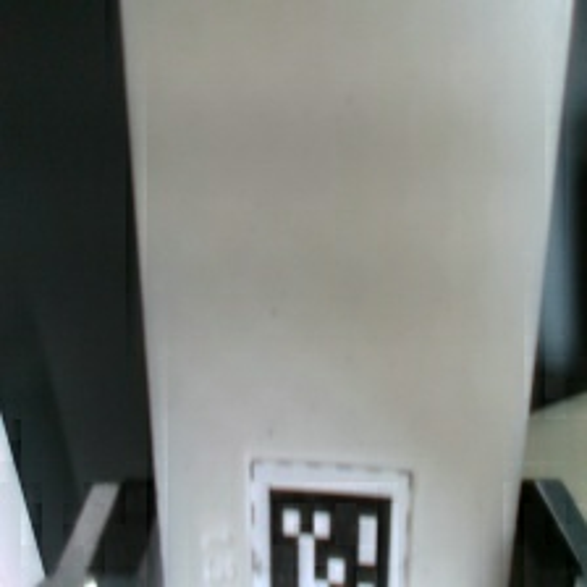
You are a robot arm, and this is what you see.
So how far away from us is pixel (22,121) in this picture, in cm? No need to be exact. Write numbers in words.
Twenty-two centimetres
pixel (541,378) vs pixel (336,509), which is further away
Pixel (541,378)
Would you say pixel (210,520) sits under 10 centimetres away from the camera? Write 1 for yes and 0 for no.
1
